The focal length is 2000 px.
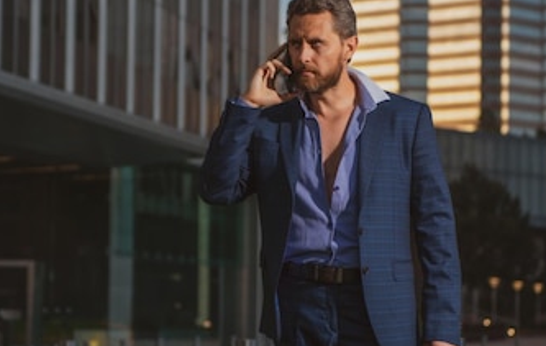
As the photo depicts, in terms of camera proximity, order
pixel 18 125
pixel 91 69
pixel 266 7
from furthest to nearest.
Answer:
1. pixel 266 7
2. pixel 91 69
3. pixel 18 125

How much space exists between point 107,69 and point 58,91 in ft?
12.7

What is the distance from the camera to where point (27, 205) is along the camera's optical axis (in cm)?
4590

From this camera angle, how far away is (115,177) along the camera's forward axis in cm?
4600

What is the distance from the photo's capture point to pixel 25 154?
138ft

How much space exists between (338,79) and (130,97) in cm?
3920

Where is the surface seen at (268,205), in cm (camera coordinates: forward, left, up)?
(613, 2, -10)

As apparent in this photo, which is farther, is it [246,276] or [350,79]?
[246,276]

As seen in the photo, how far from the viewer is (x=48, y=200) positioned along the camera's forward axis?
4570 cm

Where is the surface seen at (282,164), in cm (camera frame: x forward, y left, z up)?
(611, -3, 3)

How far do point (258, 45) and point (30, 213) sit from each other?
572 inches

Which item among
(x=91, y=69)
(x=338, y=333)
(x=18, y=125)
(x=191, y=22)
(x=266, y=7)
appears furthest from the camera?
(x=266, y=7)

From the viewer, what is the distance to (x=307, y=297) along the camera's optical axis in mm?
6020

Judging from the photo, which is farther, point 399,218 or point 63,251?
point 63,251

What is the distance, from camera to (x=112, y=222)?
150 feet

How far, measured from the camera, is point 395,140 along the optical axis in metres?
6.12

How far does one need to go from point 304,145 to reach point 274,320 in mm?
547

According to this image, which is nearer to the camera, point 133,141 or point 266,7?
point 133,141

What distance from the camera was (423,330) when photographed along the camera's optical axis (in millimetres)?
6175

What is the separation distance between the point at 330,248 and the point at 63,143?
111 feet

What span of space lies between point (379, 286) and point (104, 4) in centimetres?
3824

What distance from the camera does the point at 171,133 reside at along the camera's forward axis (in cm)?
4029

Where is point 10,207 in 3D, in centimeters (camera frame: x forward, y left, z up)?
(4585, 604, -80)
